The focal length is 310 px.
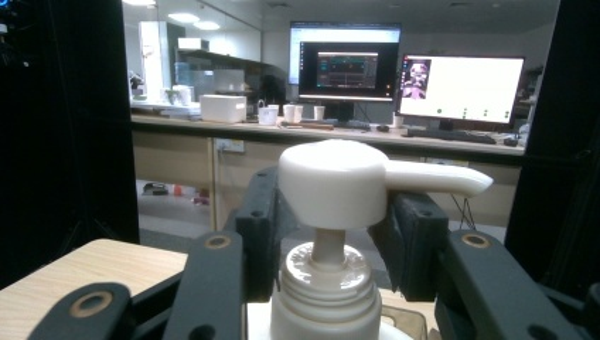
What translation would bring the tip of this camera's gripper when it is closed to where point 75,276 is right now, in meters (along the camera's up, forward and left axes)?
(-0.187, 0.449, 0.420)

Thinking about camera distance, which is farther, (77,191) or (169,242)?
(169,242)

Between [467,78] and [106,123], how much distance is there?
1820mm

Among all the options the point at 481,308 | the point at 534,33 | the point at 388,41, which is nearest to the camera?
the point at 481,308

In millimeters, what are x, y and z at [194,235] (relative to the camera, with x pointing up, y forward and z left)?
(-411, 1940, 659)

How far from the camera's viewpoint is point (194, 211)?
227.6 centimetres

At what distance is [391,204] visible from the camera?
0.088 m

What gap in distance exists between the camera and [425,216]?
0.247 ft

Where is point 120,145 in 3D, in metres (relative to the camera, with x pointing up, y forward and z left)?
(0.116, 1.379, 0.803)

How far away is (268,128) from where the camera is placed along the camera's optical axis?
4.565 ft

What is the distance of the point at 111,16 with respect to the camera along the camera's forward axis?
4.026 ft

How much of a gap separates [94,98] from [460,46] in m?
3.697

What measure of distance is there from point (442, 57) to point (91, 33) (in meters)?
1.691

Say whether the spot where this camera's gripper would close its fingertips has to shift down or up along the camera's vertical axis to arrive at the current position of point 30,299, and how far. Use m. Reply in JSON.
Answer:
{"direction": "down", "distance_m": 0.203}

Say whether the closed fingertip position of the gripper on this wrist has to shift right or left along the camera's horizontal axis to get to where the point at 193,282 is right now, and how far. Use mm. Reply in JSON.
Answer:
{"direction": "left", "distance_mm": 29}

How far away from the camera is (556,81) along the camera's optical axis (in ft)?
3.320

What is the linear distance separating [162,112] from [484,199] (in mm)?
1874

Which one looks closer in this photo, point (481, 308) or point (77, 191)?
point (481, 308)

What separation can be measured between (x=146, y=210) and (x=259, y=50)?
307.8 centimetres

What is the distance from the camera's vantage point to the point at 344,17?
12.338ft

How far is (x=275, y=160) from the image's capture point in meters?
1.707

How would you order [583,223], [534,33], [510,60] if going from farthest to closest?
[534,33] > [510,60] > [583,223]

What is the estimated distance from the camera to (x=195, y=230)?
201.9cm

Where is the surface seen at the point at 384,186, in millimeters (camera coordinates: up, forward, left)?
(-4, 86, -24)

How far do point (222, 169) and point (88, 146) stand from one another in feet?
2.195

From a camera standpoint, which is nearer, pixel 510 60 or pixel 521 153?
pixel 521 153

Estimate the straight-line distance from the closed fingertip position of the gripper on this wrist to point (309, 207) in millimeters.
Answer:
29
